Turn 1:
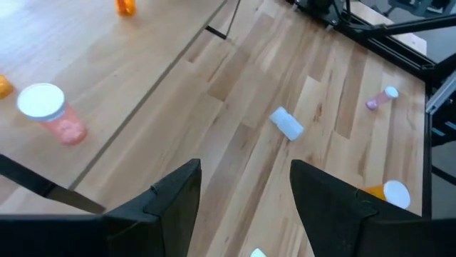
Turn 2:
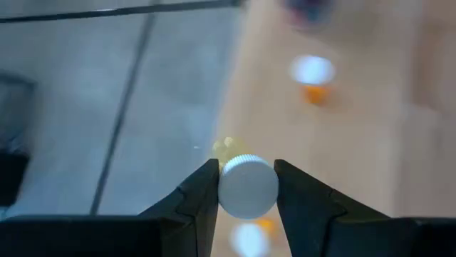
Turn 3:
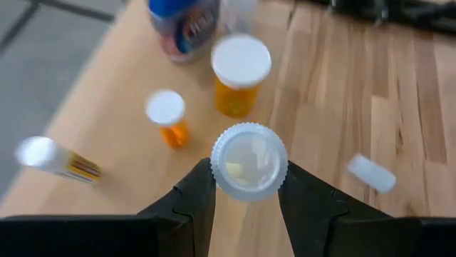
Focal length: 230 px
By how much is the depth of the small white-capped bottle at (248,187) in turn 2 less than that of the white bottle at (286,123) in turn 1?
33.2 cm
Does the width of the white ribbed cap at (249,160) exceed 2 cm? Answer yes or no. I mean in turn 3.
Yes
